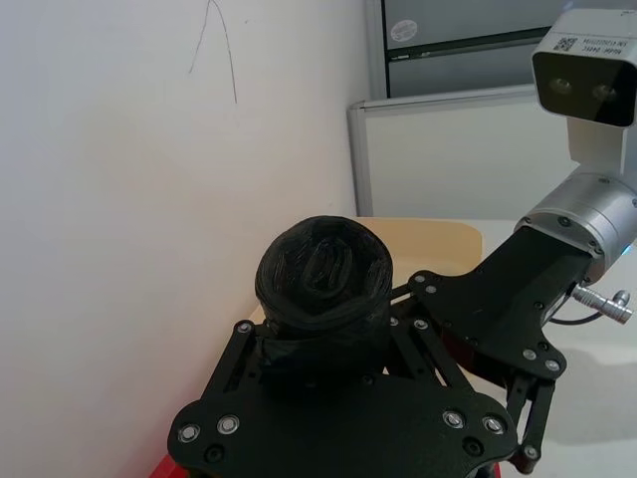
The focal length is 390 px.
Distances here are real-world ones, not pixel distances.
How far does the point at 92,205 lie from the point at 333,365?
233mm

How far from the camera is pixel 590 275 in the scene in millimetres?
231

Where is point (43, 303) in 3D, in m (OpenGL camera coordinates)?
(-0.175, -0.040, -0.247)

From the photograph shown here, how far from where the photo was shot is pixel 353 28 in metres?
0.91

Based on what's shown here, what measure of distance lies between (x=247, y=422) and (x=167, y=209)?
0.28 m

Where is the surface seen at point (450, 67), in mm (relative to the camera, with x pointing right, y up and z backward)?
(385, 502, -1129)

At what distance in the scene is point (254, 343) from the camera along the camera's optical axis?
0.15m

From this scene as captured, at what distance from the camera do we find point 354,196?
1.00m

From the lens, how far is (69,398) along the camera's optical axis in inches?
10.50

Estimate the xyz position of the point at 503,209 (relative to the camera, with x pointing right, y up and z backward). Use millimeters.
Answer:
(425, 71, -893)

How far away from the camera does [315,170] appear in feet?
2.31

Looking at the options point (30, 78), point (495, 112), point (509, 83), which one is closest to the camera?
point (30, 78)

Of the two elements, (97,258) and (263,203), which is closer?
(97,258)

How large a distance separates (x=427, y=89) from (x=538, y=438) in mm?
1178

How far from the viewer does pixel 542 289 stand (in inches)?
8.11

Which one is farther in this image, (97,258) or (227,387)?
(97,258)

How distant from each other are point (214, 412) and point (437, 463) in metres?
0.06

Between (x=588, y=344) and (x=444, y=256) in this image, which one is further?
(x=444, y=256)

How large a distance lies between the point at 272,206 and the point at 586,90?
41.2 cm

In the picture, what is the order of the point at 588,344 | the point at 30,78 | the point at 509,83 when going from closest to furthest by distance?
the point at 30,78 → the point at 588,344 → the point at 509,83

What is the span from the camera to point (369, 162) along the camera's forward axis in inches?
37.17

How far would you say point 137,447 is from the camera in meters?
0.33

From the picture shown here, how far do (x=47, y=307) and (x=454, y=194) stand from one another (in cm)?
84.0
